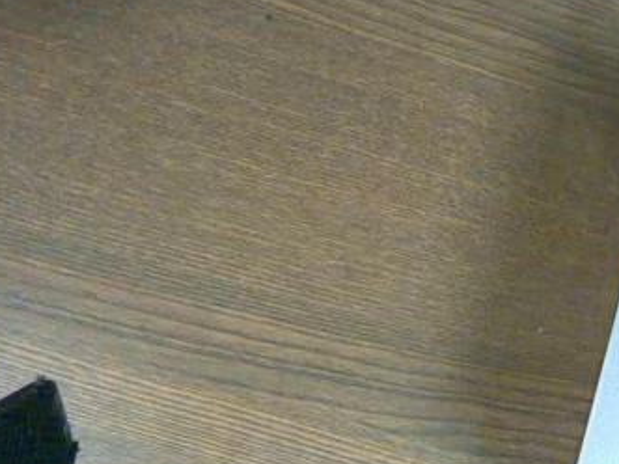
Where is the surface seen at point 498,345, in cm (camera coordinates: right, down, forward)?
(8.5, 5.1, 26.8)

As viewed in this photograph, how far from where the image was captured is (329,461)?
0.878 ft

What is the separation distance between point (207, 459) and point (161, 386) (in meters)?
0.037

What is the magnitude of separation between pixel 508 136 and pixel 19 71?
23.0 centimetres

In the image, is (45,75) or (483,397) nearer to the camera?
(483,397)

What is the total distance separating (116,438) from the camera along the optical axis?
272 mm

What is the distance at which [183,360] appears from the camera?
0.274 meters

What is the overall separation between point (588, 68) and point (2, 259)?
284 millimetres

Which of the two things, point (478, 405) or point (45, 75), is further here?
point (45, 75)

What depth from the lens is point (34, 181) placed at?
0.284 metres

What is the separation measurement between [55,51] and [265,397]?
187mm

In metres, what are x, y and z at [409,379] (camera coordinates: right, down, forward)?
(0.045, 0.065, 0.269)

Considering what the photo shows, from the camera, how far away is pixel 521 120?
27.6cm

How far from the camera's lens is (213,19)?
11.33 inches

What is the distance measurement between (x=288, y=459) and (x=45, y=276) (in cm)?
13.3

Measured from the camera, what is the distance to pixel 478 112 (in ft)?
0.910

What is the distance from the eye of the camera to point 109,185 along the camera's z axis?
283mm

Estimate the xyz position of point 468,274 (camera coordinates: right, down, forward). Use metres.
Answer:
(0.073, 0.019, 0.271)

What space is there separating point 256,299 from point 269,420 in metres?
0.052

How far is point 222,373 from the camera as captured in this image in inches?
10.73
